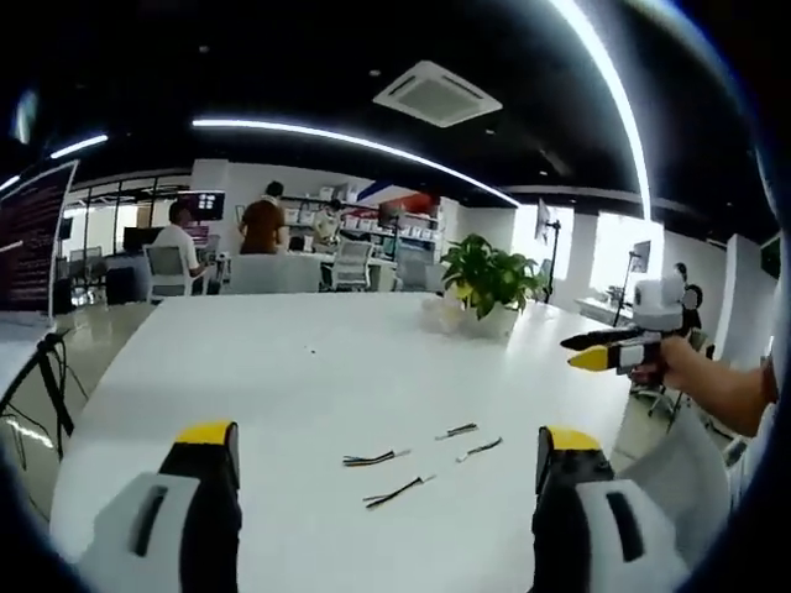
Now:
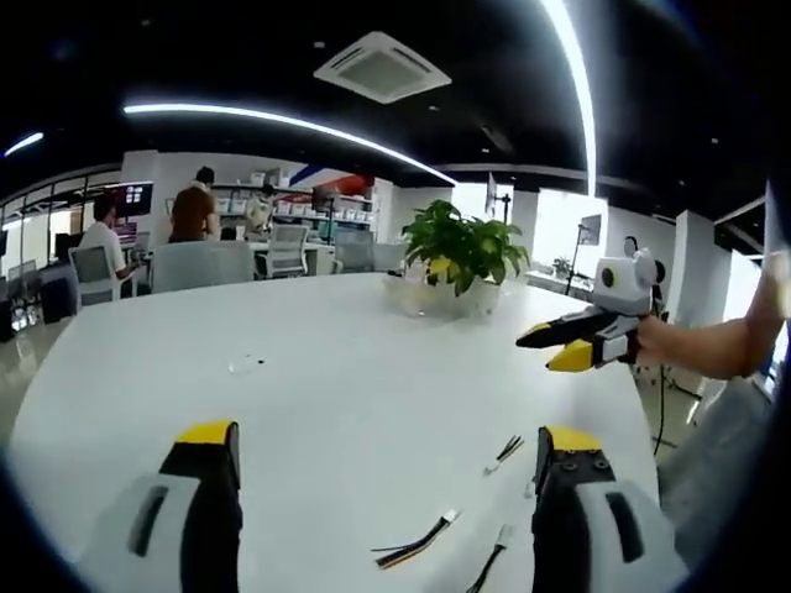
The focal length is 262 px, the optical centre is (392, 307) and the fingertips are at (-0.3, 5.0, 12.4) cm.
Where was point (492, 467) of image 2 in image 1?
[462, 458]
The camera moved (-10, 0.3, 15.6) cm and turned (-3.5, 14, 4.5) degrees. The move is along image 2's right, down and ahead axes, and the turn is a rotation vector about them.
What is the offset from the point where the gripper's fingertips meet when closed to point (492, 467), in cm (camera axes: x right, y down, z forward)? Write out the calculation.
Same point in image 1: (462, 458)
Lens distortion: too large to triangulate
Estimated depth ≈ 22.0 cm
Right of the camera ≈ 10.4 cm
Down from the camera ≈ 16.6 cm
From the fingertips = (right, down, depth) - fingertips = (10.4, 16.6, 22.0) - (-0.3, 5.0, 12.4) = (10.7, 11.6, 9.6) cm
Would the fingertips close on that exact spot? no
